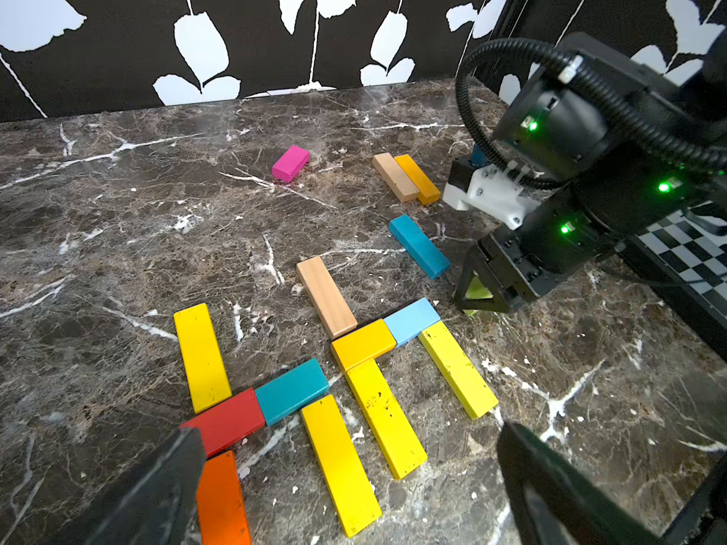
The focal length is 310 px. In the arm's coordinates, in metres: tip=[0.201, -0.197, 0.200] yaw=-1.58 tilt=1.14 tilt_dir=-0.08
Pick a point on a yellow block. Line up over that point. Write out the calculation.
Yellow block: at (355, 500)
Spot straight below the gripper: (306, 487)
Offset right in the image: about 0.036 m
Offset up in the image: about -0.009 m
Image right, in the arm's axes = (cos(yaw), sin(yaw)) = (cos(-1.58), sin(-1.58)) = (-0.009, -1.000)
Image up, in the arm's axes = (-sin(yaw), cos(yaw)) = (1.000, -0.009)
Move = offset right * image right + offset up * image up = 0.036 * (-0.009, -1.000) + (-0.009) * (1.000, -0.009) = (-0.009, -0.036) m
Goal = tip + move = (0.201, -0.197) + (-0.009, -0.036) = (0.192, -0.233) m
Length of the move = sqrt((-0.009)^2 + (-0.036)^2) = 0.037 m
Lined up already (within 0.02 m)? 0.037 >= 0.02, so no
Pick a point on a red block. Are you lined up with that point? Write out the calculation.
Red block: at (233, 418)
Spot straight below the gripper: (306, 487)
Offset right in the image: about -0.062 m
Offset up in the image: about 0.040 m
Image right, in the arm's axes = (cos(yaw), sin(yaw)) = (cos(-1.58), sin(-1.58)) = (-0.009, -1.000)
Image up, in the arm's axes = (-sin(yaw), cos(yaw)) = (1.000, -0.009)
Move = offset right * image right + offset up * image up = -0.062 * (-0.009, -1.000) + 0.040 * (1.000, -0.009) = (0.041, 0.062) m
Goal = tip + move = (0.201, -0.197) + (0.041, 0.062) = (0.242, -0.135) m
Length of the move = sqrt(0.041^2 + 0.062^2) = 0.074 m
Lined up (within 0.02 m)? 0.074 >= 0.02, so no
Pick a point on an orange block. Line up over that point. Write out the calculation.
Orange block: at (224, 528)
Spot straight below the gripper: (306, 487)
Offset right in the image: about -0.055 m
Offset up in the image: about -0.025 m
Image right, in the arm's axes = (cos(yaw), sin(yaw)) = (cos(-1.58), sin(-1.58)) = (-0.009, -1.000)
Image up, in the arm's axes = (-sin(yaw), cos(yaw)) = (1.000, -0.009)
Move = offset right * image right + offset up * image up = -0.055 * (-0.009, -1.000) + (-0.025) * (1.000, -0.009) = (-0.025, 0.055) m
Goal = tip + move = (0.201, -0.197) + (-0.025, 0.055) = (0.176, -0.142) m
Length of the move = sqrt((-0.025)^2 + 0.055^2) = 0.060 m
Lined up already (within 0.02 m)? 0.060 >= 0.02, so no
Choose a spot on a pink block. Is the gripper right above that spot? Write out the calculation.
Pink block: at (294, 160)
Spot straight below the gripper: (306, 487)
Offset right in the image: about -0.047 m
Offset up in the image: about 0.366 m
Image right, in the arm's axes = (cos(yaw), sin(yaw)) = (cos(-1.58), sin(-1.58)) = (-0.009, -1.000)
Image up, in the arm's axes = (-sin(yaw), cos(yaw)) = (1.000, -0.009)
Move = offset right * image right + offset up * image up = -0.047 * (-0.009, -1.000) + 0.366 * (1.000, -0.009) = (0.366, 0.044) m
Goal = tip + move = (0.201, -0.197) + (0.366, 0.044) = (0.567, -0.153) m
Length of the move = sqrt(0.366^2 + 0.044^2) = 0.369 m
Lined up (within 0.02 m)? 0.369 >= 0.02, so no
